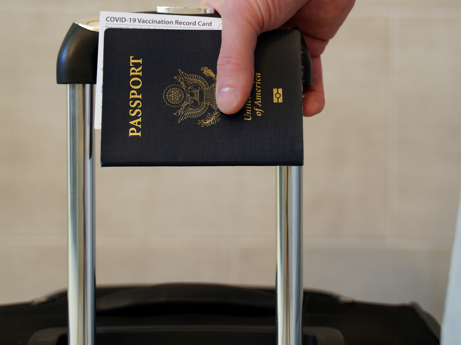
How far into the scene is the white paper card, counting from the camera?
The white paper card sits about 12.8 inches away.
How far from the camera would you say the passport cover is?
Looks like 12.3 inches.
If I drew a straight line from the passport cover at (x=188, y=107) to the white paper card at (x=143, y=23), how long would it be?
~2.5 inches
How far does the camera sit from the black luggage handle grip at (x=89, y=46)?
It's about 12.3 inches away.
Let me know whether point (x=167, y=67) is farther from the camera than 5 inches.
Yes
